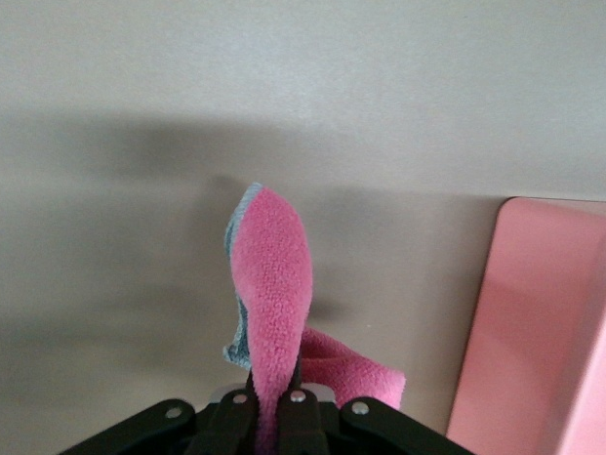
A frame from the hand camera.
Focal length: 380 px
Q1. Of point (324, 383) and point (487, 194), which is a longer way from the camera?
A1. Point (487, 194).

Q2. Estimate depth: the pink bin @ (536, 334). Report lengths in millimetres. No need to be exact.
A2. 204 mm.

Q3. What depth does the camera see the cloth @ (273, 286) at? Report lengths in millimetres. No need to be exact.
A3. 137 mm.

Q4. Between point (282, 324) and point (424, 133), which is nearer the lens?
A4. Point (282, 324).

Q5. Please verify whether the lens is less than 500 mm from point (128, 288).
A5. Yes.

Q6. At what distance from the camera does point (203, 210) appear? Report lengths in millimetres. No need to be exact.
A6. 224 mm.

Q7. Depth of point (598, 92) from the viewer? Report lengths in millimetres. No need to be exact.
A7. 237 mm.

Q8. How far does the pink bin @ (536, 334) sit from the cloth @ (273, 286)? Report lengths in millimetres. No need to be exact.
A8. 158 mm.

